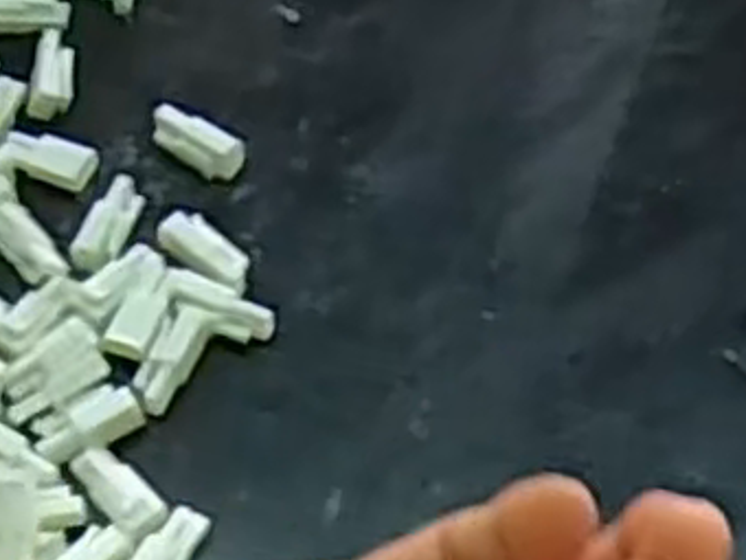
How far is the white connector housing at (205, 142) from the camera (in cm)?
39.7
